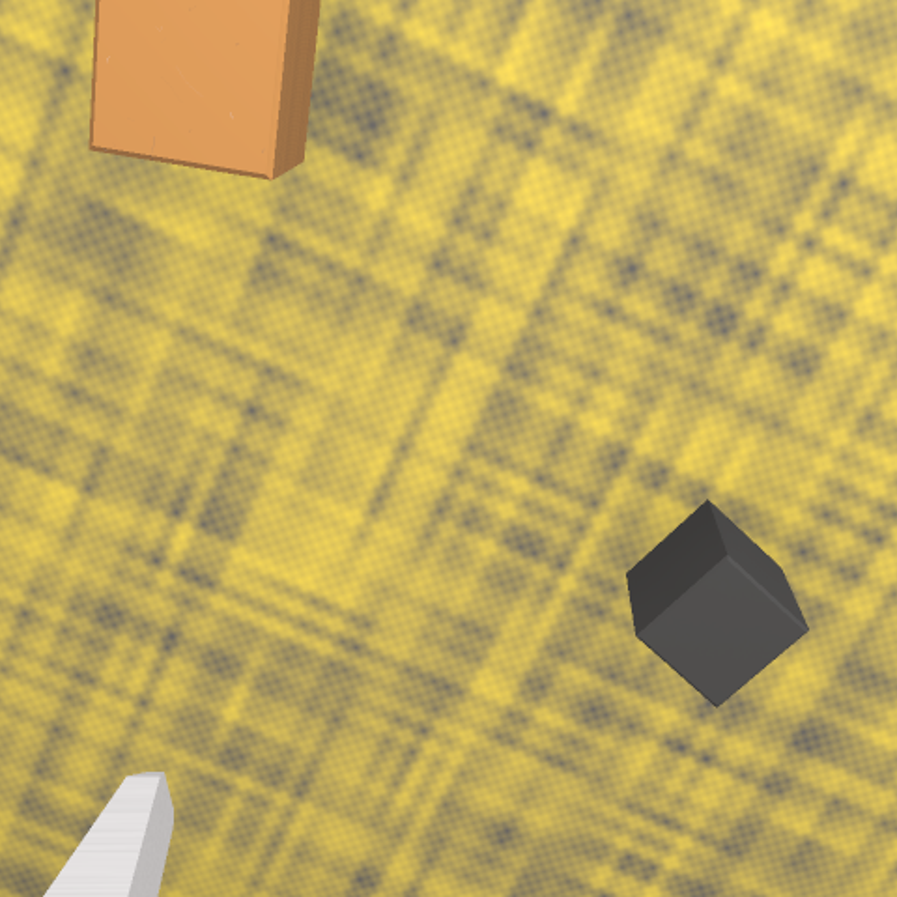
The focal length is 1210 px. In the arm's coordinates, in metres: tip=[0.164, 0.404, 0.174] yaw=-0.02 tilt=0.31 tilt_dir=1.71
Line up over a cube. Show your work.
Cube: pixel (204, 83)
Spot straight below the gripper: (560, 516)
Error right in the picture ≈ -0.048 m
Error up in the picture ≈ 0.072 m
Picture right, in the arm's axes = (cos(yaw), sin(yaw)) = (cos(-0.02), sin(-0.02)) = (1.000, -0.020)
Picture up, in the arm's axes = (-sin(yaw), cos(yaw)) = (0.020, 1.000)
Move = error right * picture right + error up * picture up = -0.048 * (1.000, -0.020) + 0.072 * (0.020, 1.000) = (-0.047, 0.073) m
New position = tip + move = (0.164, 0.404) + (-0.047, 0.073) = (0.117, 0.477) m
Distance to move = sqrt((-0.047)^2 + 0.073^2) = 0.087 m
Lined up before the move (within 0.02 m)? 0.087 >= 0.02, so no
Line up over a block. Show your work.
Block: pixel (712, 604)
Spot straight below the gripper: (560, 516)
Error right in the picture ≈ 0.023 m
Error up in the picture ≈ -0.005 m
Picture right, in the arm's axes = (cos(yaw), sin(yaw)) = (cos(-0.02), sin(-0.02)) = (1.000, -0.020)
Picture up, in the arm's axes = (-sin(yaw), cos(yaw)) = (0.020, 1.000)
Move = error right * picture right + error up * picture up = 0.023 * (1.000, -0.020) + (-0.005) * (0.020, 1.000) = (0.023, -0.005) m
New position = tip + move = (0.164, 0.404) + (0.023, -0.005) = (0.187, 0.399) m
Distance to move = sqrt(0.023^2 + (-0.005)^2) = 0.024 m
Lined up before the move (within 0.02 m)? 0.024 >= 0.02, so no
